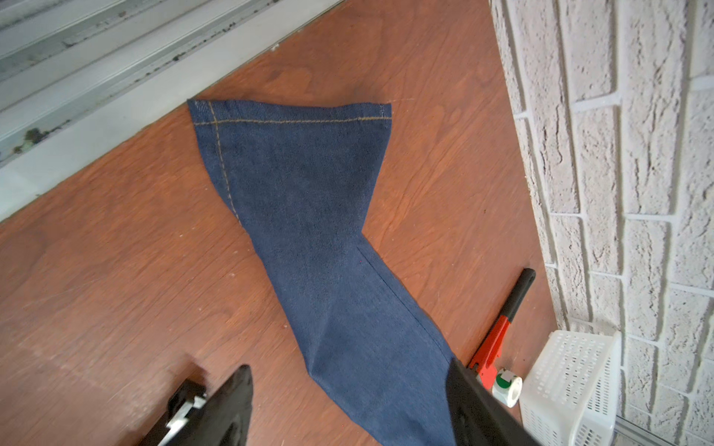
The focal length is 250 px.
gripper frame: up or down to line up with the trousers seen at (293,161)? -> up
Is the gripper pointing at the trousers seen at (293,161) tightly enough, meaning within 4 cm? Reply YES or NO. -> NO
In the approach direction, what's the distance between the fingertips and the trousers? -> 14.2 cm
